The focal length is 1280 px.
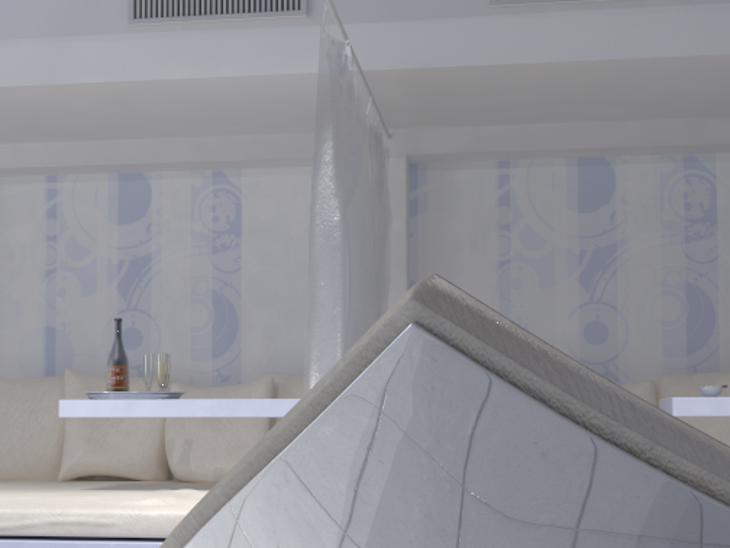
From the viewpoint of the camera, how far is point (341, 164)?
4.00m

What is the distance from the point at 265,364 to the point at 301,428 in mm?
5208

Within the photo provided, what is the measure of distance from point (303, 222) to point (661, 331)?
173 centimetres

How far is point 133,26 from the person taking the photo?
5.08 m

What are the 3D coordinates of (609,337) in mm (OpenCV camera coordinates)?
(1112, 290, 5916)

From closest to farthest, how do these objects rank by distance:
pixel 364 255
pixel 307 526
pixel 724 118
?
pixel 307 526
pixel 364 255
pixel 724 118

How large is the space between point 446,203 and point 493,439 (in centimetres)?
526

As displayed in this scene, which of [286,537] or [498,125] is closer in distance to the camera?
[286,537]

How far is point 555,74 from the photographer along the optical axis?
5047mm

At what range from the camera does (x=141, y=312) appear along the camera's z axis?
6.18 m

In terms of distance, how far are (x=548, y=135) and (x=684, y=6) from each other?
1.13 metres

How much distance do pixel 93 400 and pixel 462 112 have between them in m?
2.06

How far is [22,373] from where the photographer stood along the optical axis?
20.4 feet

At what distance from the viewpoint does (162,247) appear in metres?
6.21

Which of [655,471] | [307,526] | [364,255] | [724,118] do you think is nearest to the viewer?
[655,471]

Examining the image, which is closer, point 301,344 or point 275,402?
point 275,402

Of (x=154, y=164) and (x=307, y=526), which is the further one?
(x=154, y=164)

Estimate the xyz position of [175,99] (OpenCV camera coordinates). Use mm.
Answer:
(-784, -720, 5348)

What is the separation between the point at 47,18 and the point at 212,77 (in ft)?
2.37

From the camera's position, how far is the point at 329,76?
13.0 feet

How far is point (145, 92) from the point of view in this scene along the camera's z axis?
17.1ft

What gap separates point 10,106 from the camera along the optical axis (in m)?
5.43

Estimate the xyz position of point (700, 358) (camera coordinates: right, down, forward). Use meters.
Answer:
(1.51, 0.39, 5.86)
